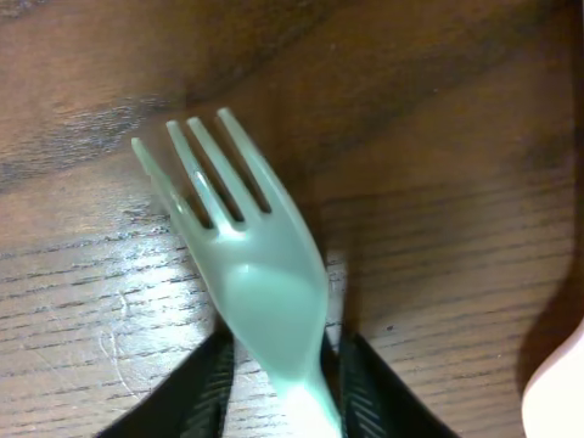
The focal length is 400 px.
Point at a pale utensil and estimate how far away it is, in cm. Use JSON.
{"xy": [256, 254], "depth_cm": 8.1}
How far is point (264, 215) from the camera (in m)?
0.079
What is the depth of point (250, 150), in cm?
7.6
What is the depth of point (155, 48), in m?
0.069
